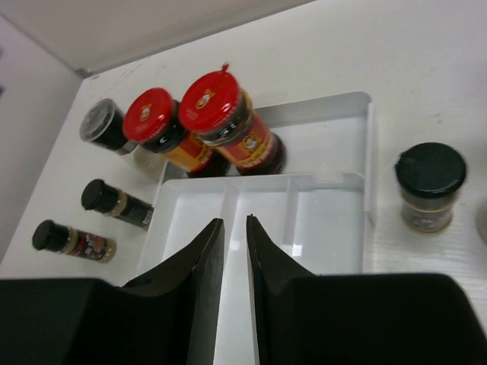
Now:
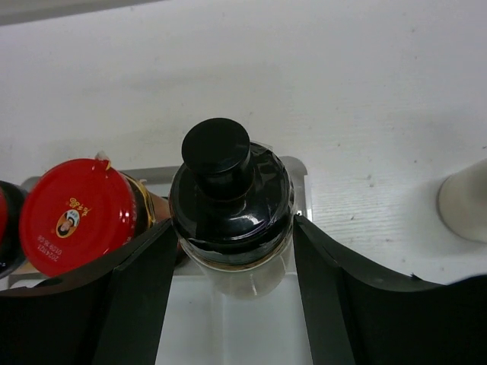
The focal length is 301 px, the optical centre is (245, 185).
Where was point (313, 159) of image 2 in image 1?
[386, 104]
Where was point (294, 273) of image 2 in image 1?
[358, 187]
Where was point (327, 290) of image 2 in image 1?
on the gripper
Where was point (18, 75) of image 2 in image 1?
[186, 70]
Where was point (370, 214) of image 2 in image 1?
hidden
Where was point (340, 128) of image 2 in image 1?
[415, 80]
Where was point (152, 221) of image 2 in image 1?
[249, 112]
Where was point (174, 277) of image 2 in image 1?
[265, 189]
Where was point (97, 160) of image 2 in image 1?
[223, 68]
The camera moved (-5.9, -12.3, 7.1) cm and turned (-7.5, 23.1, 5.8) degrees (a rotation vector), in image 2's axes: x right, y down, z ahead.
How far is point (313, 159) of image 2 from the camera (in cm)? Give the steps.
Match in image 1: (386, 104)
Lens distortion: small
Corrected for the turn = (386, 104) rotated by (7.5, -23.1, -5.8) degrees = (248, 62)
Parallax in y = 62 − 159 = -97 px
Pixels from centre = 62 − 185 = -123 px
Depth = (focal length × move down − pixels from centre × move ahead) ÷ parallax = (301 × (-12.3) − (-123) × 7.1) ÷ (-97) = (-3702.3 − (-873.3)) ÷ (-97) = -2829 ÷ (-97) = 29.2 cm
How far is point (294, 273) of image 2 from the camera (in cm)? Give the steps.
Match in image 1: (358, 187)
Lens distortion: small
Corrected for the turn = (358, 187) rotated by (7.5, -23.1, -5.8) degrees = (230, 143)
Parallax in y = 143 − 273 = -130 px
Pixels from centre = 143 − 185 = -42 px
Depth = (focal length × move down − pixels from centre × move ahead) ÷ parallax = (301 × (-12.3) − (-42) × 7.1) ÷ (-130) = (-3702.3 − (-298.2)) ÷ (-130) = -3404.1 ÷ (-130) = 26.2 cm
